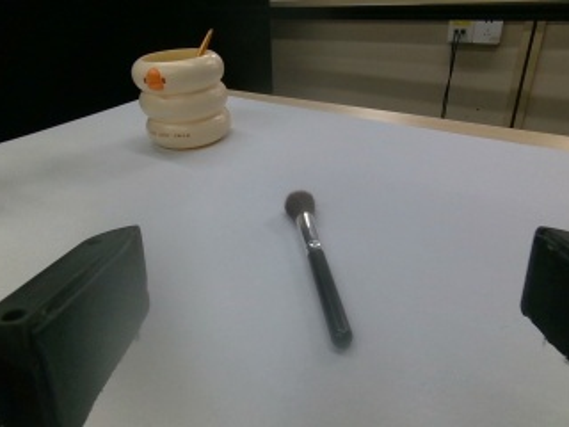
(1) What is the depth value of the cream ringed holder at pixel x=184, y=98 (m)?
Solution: Roughly 0.427 m from the viewpoint.
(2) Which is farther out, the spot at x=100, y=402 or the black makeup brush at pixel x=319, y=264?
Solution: I'd go with the black makeup brush at pixel x=319, y=264.
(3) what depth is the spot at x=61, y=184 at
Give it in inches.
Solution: I'd estimate 16.1 in.
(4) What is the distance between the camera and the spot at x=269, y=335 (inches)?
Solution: About 8.6 in from the camera.
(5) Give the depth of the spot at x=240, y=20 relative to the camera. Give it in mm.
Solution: About 1295 mm.
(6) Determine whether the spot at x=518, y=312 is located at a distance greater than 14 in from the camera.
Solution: no
